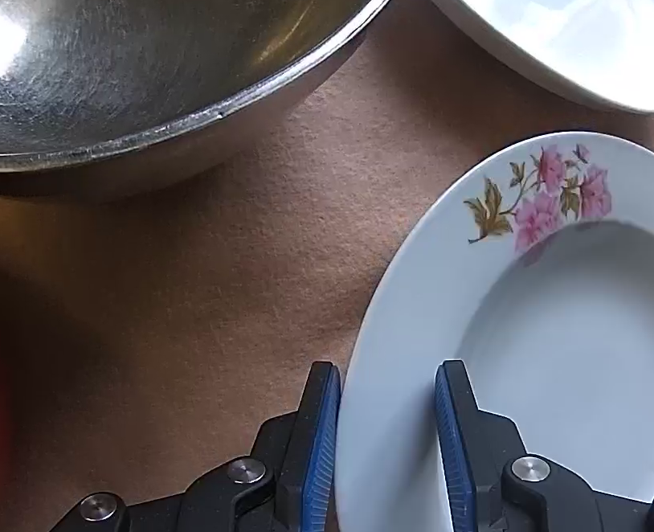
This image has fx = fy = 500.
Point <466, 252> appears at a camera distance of 132 millimeters.
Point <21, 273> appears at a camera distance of 124 millimeters.
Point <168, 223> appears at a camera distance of 136 millimeters.
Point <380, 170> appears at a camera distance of 152 millimeters.
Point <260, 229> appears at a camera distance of 141 millimeters.
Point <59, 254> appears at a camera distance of 127 millimeters.
